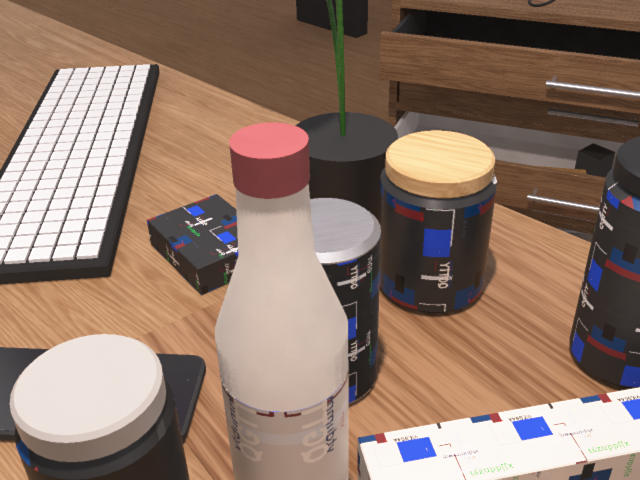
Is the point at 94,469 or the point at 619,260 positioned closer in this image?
the point at 94,469

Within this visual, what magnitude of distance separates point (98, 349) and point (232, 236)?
284mm

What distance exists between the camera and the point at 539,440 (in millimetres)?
404

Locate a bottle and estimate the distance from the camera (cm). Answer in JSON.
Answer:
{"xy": [281, 321], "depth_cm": 30.2}

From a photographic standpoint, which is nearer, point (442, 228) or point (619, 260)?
point (619, 260)

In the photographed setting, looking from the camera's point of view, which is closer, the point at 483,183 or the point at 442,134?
the point at 483,183

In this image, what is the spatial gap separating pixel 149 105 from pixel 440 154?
449mm

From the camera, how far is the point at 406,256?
52.1 centimetres

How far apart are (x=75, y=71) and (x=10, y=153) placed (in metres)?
0.211

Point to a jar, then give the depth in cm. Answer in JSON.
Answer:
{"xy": [436, 220], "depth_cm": 49.6}

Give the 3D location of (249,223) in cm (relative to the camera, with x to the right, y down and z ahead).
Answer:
(-2.7, -0.6, 28.7)

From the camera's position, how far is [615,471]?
1.322 feet

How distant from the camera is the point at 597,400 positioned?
42.7 centimetres

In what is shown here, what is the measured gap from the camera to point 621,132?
4.638 feet

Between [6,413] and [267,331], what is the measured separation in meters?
0.250

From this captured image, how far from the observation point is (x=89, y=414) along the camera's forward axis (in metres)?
0.284

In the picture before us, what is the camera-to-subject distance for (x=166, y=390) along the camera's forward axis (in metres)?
0.318

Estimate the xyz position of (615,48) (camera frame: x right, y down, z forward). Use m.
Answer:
(0.590, -0.382, 1.474)

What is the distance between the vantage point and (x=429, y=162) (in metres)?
0.502
